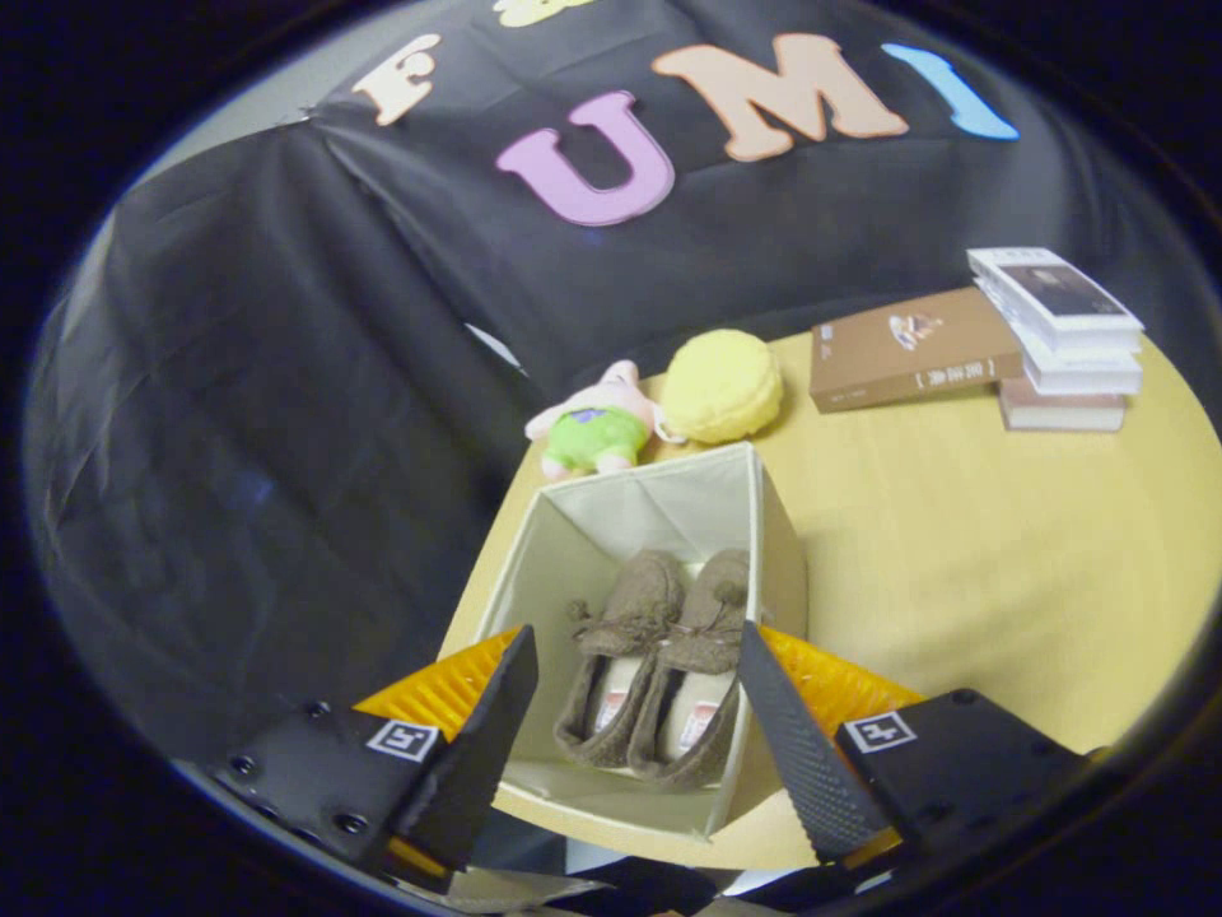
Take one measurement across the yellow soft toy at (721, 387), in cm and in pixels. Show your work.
True size ≈ 15.2 cm
Edges: (663, 387), (782, 387)
Size in pixels = 782 - 663 = 119 px
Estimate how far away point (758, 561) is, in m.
0.22
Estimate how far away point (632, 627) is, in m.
0.32
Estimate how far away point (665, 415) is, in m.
0.56
